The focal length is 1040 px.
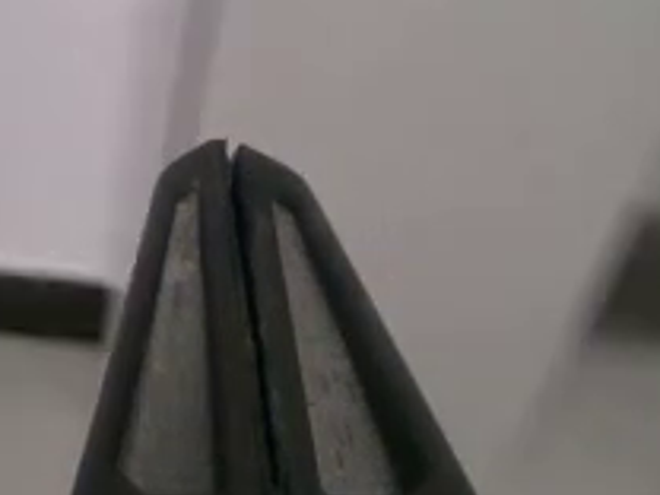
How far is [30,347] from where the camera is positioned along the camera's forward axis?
0.929m

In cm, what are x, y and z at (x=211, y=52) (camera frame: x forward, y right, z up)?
(52.8, -6.4, 10.2)

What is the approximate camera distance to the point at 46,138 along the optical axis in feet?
2.799

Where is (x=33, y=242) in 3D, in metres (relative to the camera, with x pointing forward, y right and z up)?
(0.908, -0.275, 0.005)

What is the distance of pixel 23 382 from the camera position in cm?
90.0

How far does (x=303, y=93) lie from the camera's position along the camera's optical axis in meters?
0.552

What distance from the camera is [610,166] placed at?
2.016 feet

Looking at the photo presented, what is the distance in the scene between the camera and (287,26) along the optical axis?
1.735 feet

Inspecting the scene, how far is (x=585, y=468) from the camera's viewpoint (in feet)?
2.767

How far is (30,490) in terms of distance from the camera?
82.7 centimetres

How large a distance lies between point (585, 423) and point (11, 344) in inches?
19.78

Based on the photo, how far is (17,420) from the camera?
0.869 m

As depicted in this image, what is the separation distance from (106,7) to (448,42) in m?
0.355

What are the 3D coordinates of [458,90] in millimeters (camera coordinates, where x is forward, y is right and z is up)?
(569, 64, 85)
